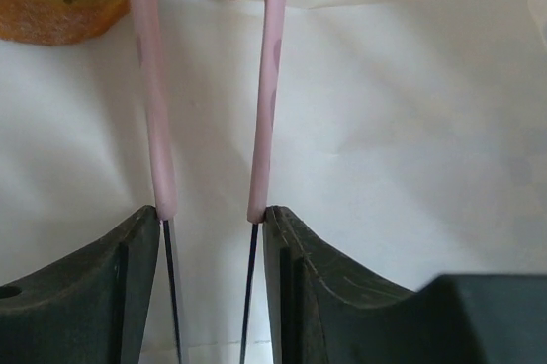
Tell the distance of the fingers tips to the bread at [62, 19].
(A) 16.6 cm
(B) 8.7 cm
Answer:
B
